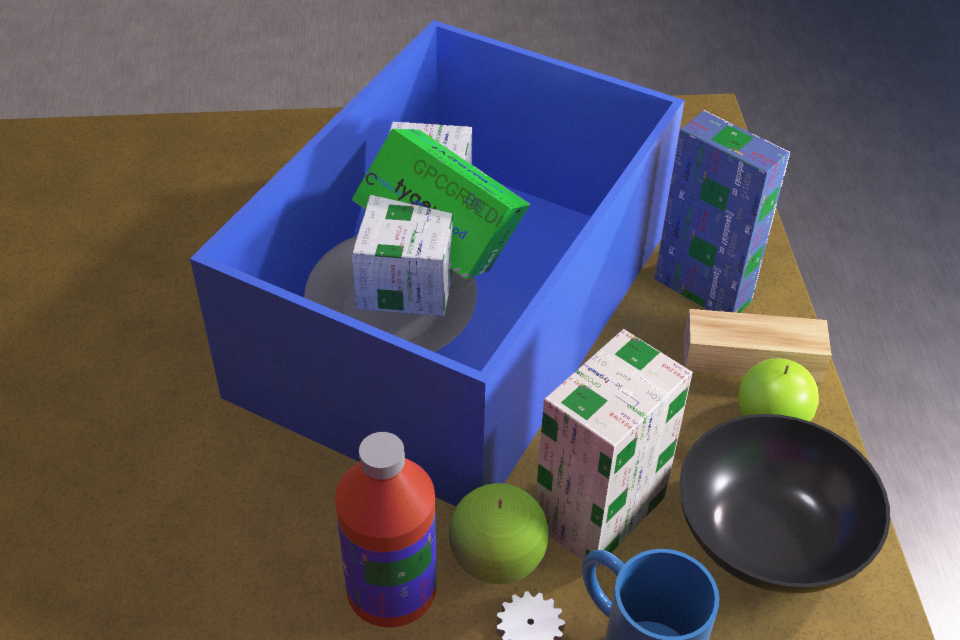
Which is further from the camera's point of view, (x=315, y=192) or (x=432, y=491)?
(x=315, y=192)

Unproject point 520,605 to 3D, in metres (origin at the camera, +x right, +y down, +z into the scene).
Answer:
(0.031, 0.216, 0.916)

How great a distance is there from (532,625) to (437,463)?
146 millimetres

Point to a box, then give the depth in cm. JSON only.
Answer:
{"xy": [719, 213], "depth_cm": 106.3}

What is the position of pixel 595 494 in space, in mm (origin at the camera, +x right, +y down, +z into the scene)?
(84, 128, 885)

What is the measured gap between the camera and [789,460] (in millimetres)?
1002

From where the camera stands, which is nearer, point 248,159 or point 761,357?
point 761,357

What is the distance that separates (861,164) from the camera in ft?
7.45

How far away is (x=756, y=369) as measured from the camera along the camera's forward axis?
3.361ft

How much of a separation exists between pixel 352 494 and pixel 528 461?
0.763ft

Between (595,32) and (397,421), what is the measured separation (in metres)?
1.78

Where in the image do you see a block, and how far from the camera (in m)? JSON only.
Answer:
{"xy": [753, 342], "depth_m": 1.067}

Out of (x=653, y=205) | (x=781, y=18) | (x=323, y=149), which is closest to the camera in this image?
(x=323, y=149)

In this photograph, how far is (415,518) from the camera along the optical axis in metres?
0.83

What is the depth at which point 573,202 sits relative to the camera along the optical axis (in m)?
1.23

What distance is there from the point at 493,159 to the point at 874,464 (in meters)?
0.88

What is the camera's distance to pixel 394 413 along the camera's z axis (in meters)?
0.94

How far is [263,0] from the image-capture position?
2622 mm

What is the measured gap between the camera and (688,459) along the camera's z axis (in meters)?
0.96
